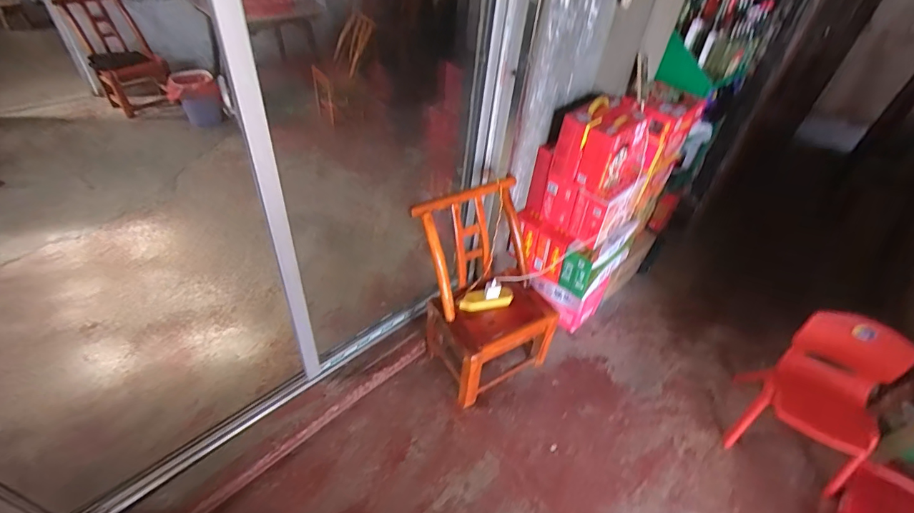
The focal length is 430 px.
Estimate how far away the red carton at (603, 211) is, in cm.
152.4
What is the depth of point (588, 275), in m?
1.582
